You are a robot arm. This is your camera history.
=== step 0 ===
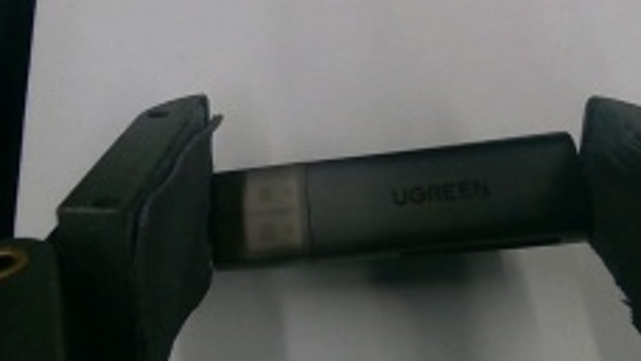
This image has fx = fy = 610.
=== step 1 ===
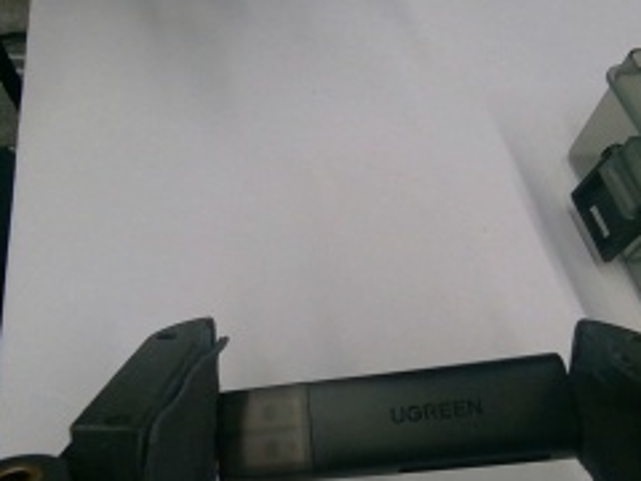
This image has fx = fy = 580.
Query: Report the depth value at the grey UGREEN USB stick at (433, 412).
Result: In this image, the depth of the grey UGREEN USB stick at (433, 412) is roughly 8.5 cm.
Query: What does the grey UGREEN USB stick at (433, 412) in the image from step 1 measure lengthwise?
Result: The span of the grey UGREEN USB stick at (433, 412) in the image from step 1 along its longest direction is 5.2 cm.
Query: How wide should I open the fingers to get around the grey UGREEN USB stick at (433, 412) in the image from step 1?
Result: The estimated width of the grey UGREEN USB stick at (433, 412) in the image from step 1 is 1.4 cm.
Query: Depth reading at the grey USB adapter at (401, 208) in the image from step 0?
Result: The grey USB adapter at (401, 208) in the image from step 0 appears at a camera distance of 8.7 cm.
